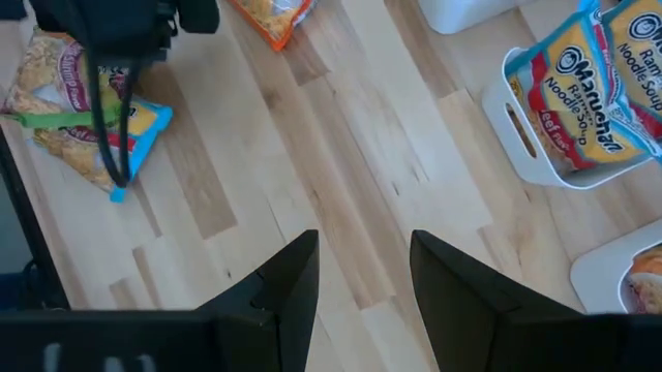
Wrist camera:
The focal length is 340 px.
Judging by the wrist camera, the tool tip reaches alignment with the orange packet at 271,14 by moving up.
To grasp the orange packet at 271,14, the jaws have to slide left.
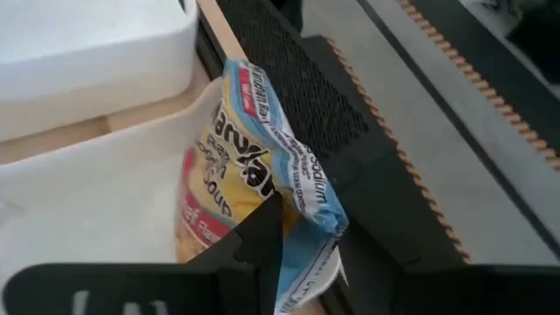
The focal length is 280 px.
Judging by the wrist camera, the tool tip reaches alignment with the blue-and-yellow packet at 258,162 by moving up.
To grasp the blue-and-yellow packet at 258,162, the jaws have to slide left.
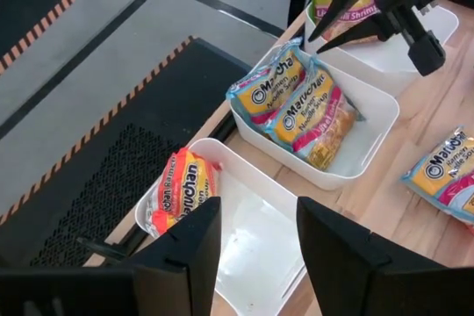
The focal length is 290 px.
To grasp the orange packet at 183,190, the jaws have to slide left.
